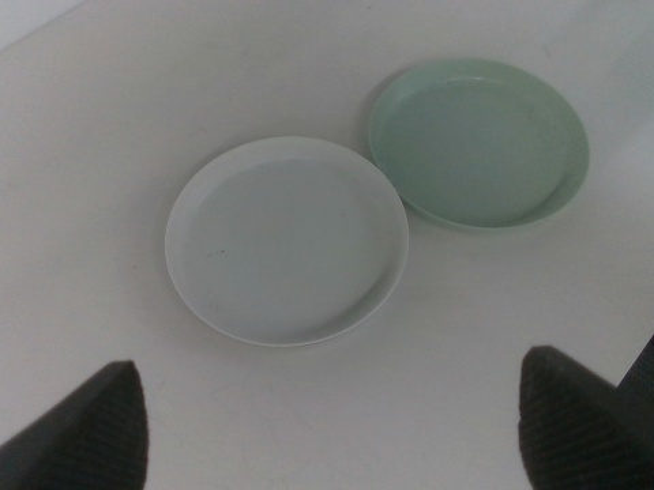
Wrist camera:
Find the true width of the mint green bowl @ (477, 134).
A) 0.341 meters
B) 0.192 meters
B
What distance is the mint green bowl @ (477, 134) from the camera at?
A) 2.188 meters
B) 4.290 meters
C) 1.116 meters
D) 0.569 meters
D
